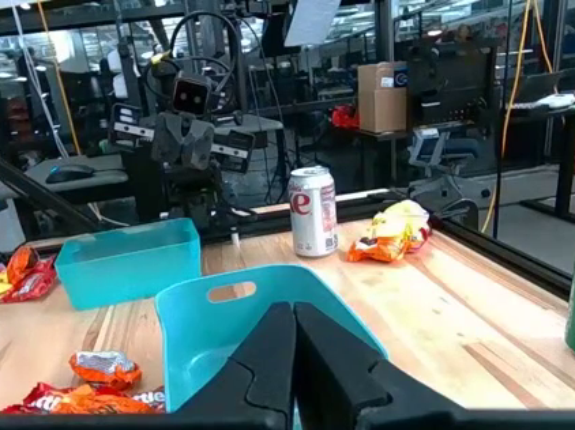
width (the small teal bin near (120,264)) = 17.8 centimetres.
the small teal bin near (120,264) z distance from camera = 56.3 centimetres.
